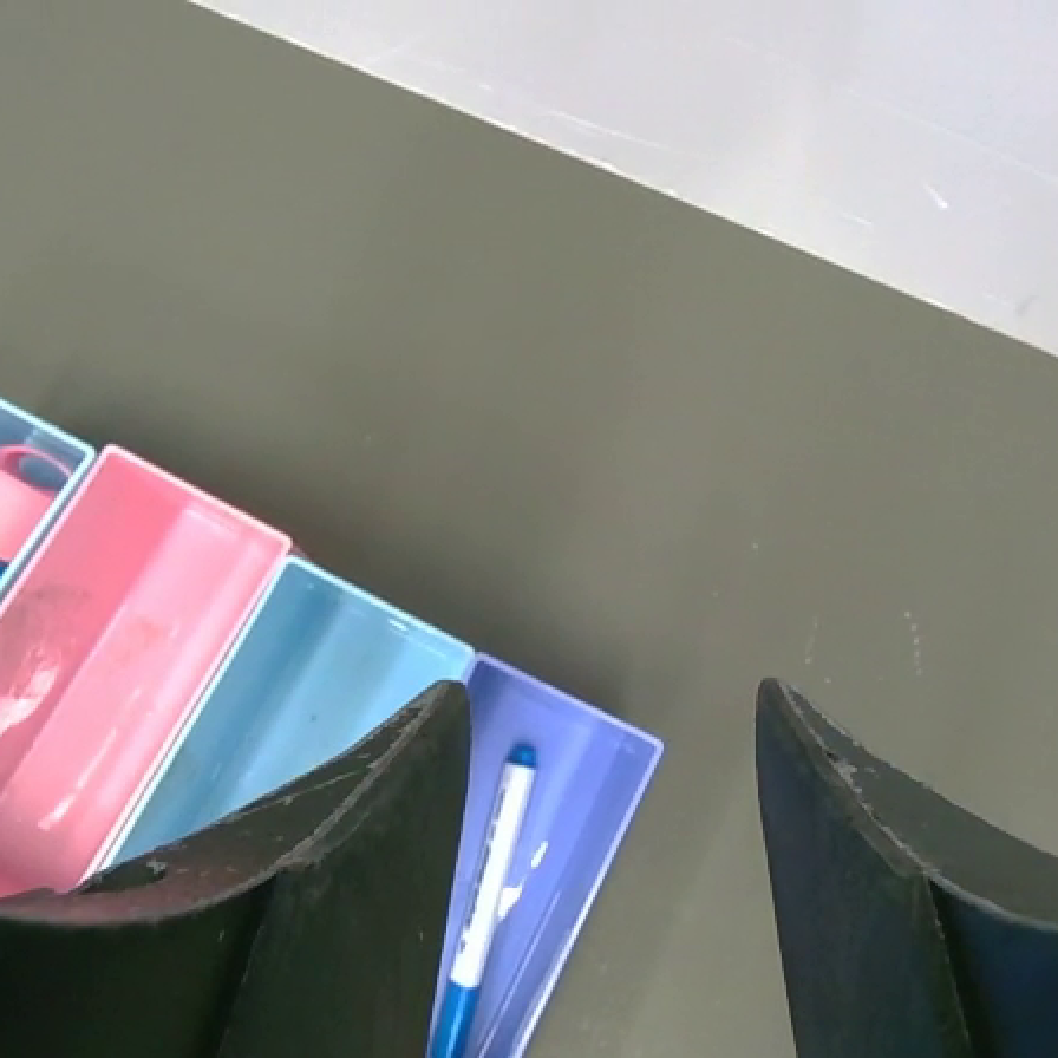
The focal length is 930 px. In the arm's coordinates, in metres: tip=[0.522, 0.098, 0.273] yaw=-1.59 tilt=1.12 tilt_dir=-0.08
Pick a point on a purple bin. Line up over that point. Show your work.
Purple bin: at (596, 766)
Going straight down, the gripper lands at: (539, 762)
Error right in the image ≈ 0.024 m
Error up in the image ≈ -0.002 m
Image right, in the arm's axes = (cos(yaw), sin(yaw)) = (cos(-1.59), sin(-1.59)) = (-0.019, -1.000)
Image up, in the arm's axes = (-sin(yaw), cos(yaw)) = (1.000, -0.019)
Move = error right · image right + error up · image up = 0.024 · (-0.019, -1.000) + (-0.002) · (1.000, -0.019) = (-0.002, -0.024) m
Goal = tip + move = (0.522, 0.098) + (-0.002, -0.024) = (0.520, 0.074) m
Distance to move = √((-0.002)² + (-0.024)²) = 0.024 m
Lined up before the move (within 0.02 m)? 0.024 ≥ 0.02, so no
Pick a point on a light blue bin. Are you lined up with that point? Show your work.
Light blue bin: at (329, 660)
Going straight down, the gripper lands at: (539, 762)
Error right in the image ≈ -0.088 m
Error up in the image ≈ 0.040 m
Image right, in the arm's axes = (cos(yaw), sin(yaw)) = (cos(-1.59), sin(-1.59)) = (-0.019, -1.000)
Image up, in the arm's axes = (-sin(yaw), cos(yaw)) = (1.000, -0.019)
Move = error right · image right + error up · image up = -0.088 · (-0.019, -1.000) + 0.040 · (1.000, -0.019) = (0.042, 0.087) m
Goal = tip + move = (0.522, 0.098) + (0.042, 0.087) = (0.564, 0.185) m
Distance to move = √(0.042² + 0.087²) = 0.097 m
Lined up (within 0.02 m)? 0.097 ≥ 0.02, so no
